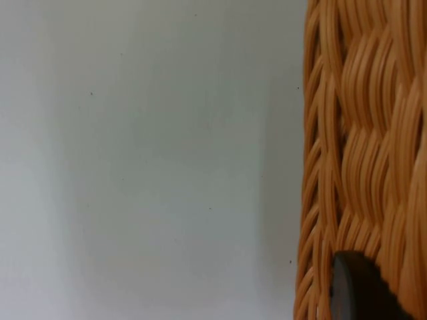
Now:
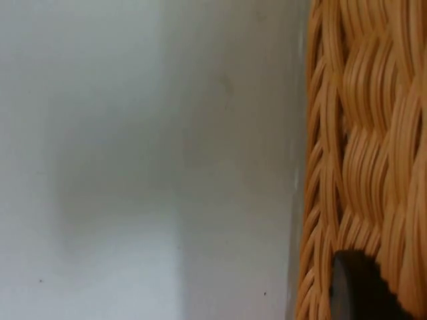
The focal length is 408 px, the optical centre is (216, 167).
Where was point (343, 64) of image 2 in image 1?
moved
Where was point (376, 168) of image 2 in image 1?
moved
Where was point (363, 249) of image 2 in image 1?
moved
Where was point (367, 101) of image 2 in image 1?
moved
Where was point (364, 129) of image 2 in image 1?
moved
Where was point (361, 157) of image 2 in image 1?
moved
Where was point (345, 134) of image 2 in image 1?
moved
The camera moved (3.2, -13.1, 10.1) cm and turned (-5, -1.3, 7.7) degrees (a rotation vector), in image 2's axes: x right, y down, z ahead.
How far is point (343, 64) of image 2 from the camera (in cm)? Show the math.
Same point in image 1: it moved, so can't triangulate
Estimated depth ≈ 11.9 cm
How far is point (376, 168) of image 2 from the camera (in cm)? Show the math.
Same point in image 1: it moved, so can't triangulate
Estimated depth ≈ 10.9 cm
